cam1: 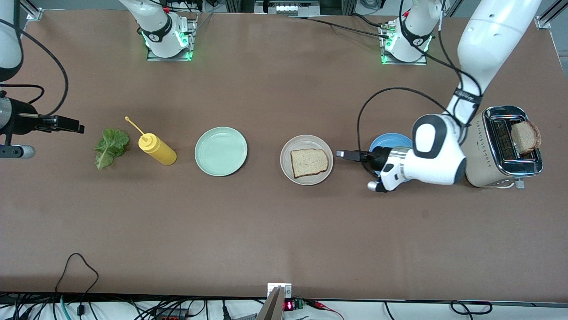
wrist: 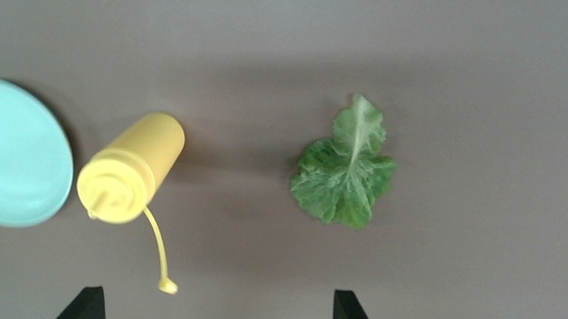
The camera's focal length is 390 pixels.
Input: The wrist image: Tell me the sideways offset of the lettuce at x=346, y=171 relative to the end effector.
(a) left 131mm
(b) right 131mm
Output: b
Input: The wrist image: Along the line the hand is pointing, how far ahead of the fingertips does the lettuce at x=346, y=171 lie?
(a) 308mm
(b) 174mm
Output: a
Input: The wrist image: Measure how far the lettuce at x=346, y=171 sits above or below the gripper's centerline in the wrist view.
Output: Up 8mm
